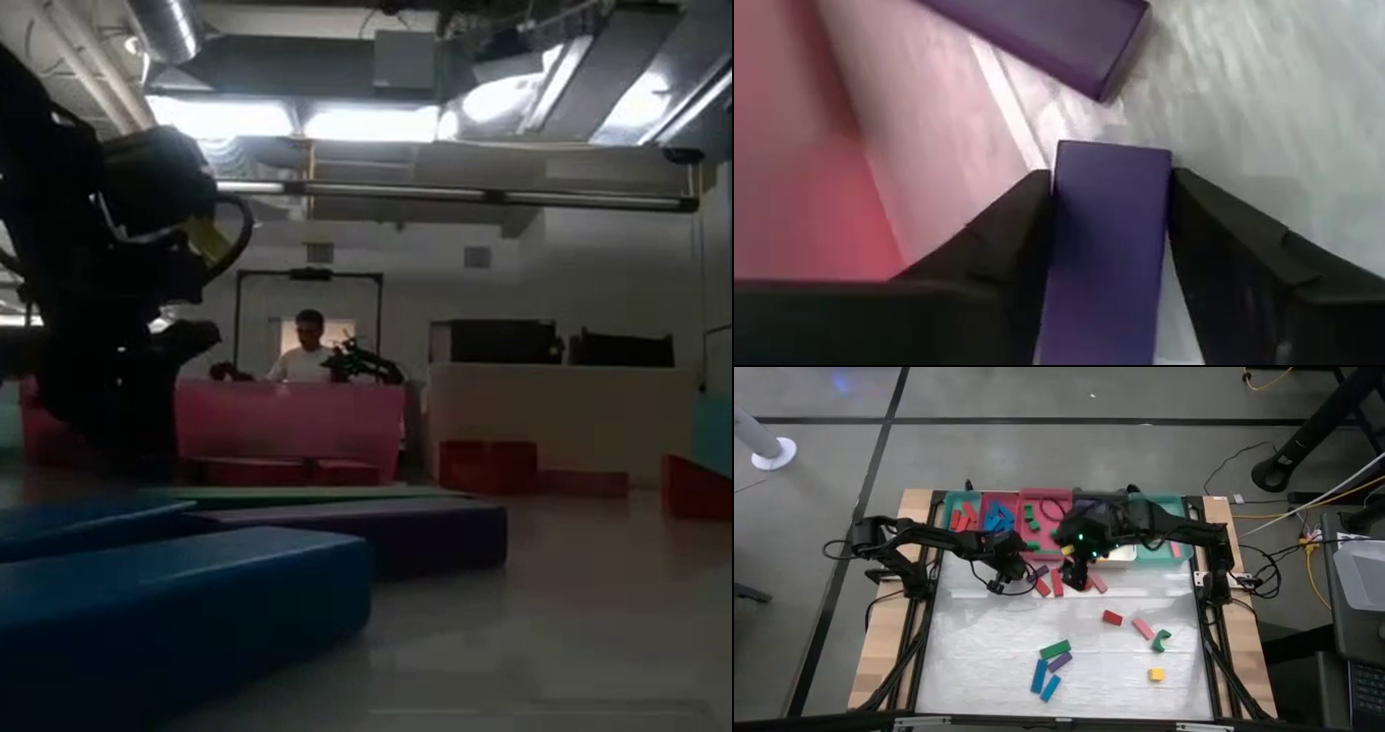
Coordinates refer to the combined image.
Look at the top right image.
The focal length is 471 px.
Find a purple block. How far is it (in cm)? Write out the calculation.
Position in the image: (1108, 239)
Endpoints: (1052, 254), (1162, 264)
Size in pixels = √((1162 - 1052)² + (264 - 254)²) = 110 px
Real size ≈ 2.1 cm
Depth = focal length · real size / size in pixels = 471 · 2.1 / 110 = 9.0 cm
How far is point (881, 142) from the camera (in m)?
0.11
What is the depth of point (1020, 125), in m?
0.11
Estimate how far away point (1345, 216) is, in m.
0.09
